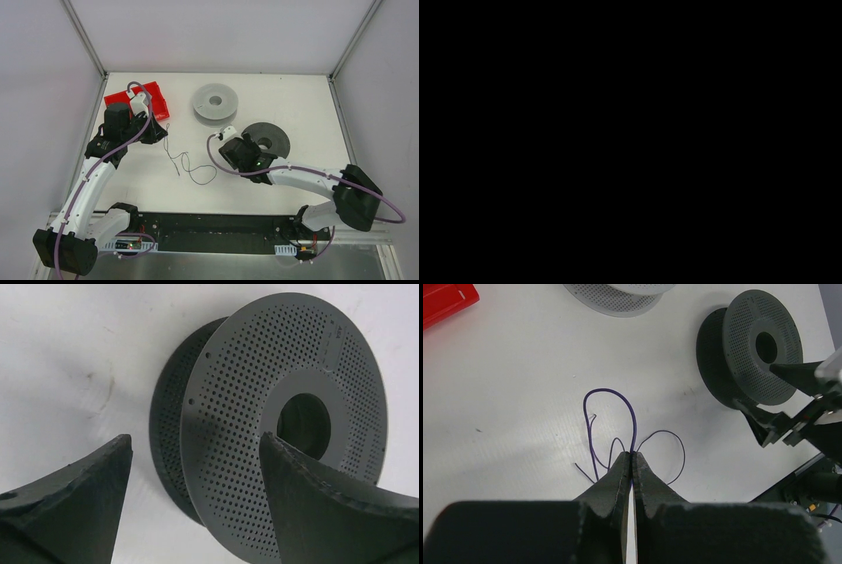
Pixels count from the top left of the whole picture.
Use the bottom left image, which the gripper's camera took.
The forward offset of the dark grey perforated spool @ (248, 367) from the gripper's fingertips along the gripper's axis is 5.8 cm.
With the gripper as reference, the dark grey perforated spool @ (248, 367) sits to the right.
